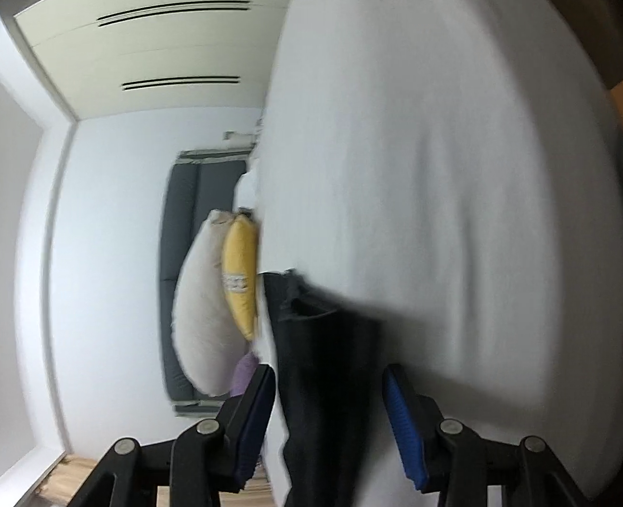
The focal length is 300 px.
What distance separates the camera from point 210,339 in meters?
1.435

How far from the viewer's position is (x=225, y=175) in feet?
7.312

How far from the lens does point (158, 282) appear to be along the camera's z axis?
2116mm

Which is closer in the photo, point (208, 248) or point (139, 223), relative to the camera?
point (208, 248)

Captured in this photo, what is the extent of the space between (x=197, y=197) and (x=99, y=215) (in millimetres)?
960

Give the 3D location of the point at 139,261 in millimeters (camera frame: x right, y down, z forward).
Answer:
(-1396, 24, 2125)

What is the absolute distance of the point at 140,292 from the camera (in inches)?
82.52

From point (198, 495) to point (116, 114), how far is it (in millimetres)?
3272

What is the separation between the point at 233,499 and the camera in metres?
1.525

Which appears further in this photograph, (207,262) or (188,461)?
(207,262)

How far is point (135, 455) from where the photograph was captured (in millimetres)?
57

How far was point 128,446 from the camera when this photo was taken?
59 millimetres

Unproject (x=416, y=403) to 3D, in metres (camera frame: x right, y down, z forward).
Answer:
(0.034, 0.048, 0.084)

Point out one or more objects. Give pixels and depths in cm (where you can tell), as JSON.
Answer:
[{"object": "cream pillow", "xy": [201, 308], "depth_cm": 140.6}, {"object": "grey headboard", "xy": [180, 229], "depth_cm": 213.5}, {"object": "pants", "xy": [326, 370]}]

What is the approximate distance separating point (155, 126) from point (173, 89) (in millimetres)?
373

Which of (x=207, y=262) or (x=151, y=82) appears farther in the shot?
(x=151, y=82)

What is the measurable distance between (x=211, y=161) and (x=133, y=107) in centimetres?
113.7

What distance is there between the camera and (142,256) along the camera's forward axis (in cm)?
213.7
